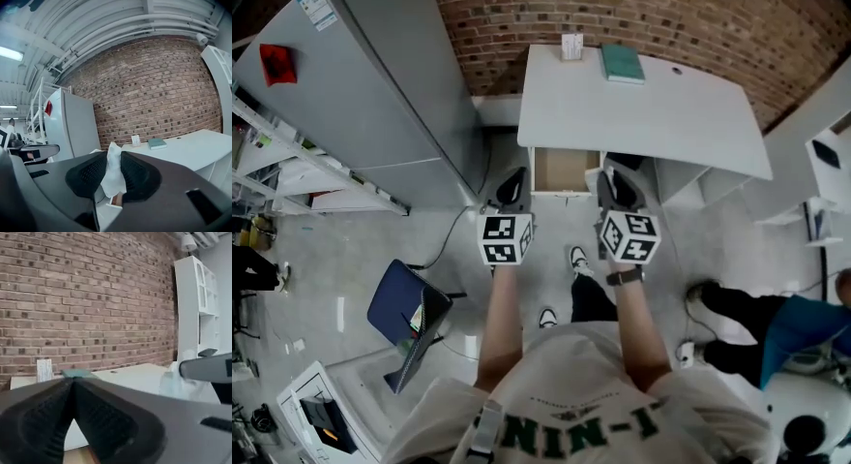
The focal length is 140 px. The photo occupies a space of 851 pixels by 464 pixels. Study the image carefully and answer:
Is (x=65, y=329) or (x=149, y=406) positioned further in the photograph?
(x=65, y=329)

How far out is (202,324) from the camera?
7.187 ft

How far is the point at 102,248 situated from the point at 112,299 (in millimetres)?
450

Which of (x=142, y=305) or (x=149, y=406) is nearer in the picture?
(x=149, y=406)

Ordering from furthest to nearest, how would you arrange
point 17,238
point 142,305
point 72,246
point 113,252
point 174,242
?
point 174,242, point 142,305, point 113,252, point 72,246, point 17,238

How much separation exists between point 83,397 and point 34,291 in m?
0.878

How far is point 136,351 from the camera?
4.617 feet

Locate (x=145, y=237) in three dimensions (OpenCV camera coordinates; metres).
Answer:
(0.420, -1.206, 1.362)

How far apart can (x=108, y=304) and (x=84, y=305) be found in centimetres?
21.9

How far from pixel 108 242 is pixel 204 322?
6.148 feet

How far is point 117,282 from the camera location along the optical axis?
1.159 m

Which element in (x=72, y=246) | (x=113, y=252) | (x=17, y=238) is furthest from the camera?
(x=113, y=252)

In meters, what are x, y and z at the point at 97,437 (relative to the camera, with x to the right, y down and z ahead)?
(-0.009, 0.062, 0.096)

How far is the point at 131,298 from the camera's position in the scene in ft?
4.219

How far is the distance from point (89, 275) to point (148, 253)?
2.831 ft

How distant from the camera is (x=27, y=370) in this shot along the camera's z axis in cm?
80.3

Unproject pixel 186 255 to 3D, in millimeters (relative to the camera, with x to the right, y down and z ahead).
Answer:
(1209, -1372, 2001)

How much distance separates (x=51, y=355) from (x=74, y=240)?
875 mm

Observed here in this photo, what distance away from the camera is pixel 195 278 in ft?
4.922

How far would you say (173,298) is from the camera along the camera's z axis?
1760 mm

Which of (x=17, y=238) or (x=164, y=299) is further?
(x=164, y=299)

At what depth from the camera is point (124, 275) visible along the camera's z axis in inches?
47.41

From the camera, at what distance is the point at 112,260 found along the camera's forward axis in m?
1.096
